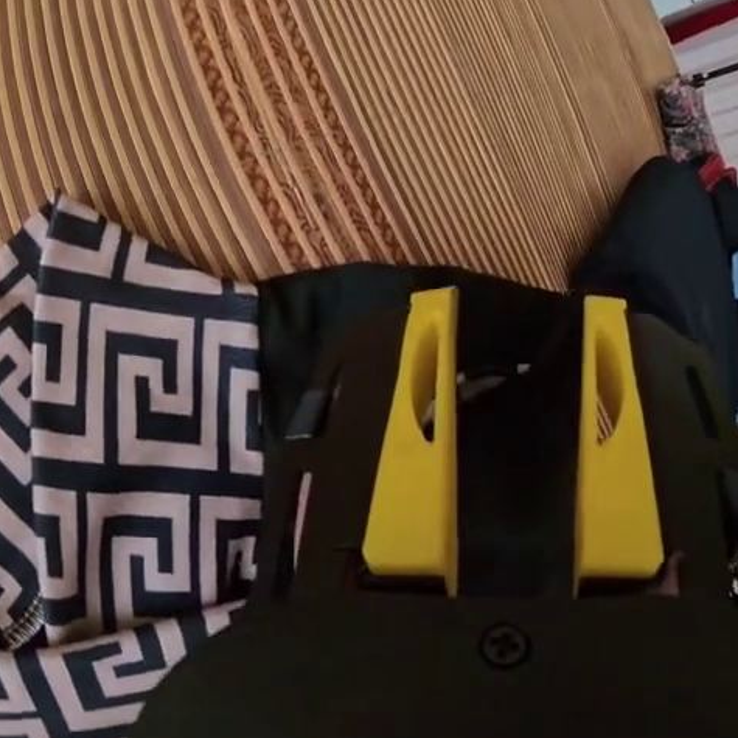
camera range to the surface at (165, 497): 16.3 cm
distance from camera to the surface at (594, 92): 39.8 cm
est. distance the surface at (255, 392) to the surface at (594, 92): 49.5 cm
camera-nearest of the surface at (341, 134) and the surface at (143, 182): the surface at (143, 182)
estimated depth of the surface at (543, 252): 31.3 cm
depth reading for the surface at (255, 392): 18.9 cm
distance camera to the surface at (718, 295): 36.5 cm
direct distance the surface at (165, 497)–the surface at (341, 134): 18.9 cm
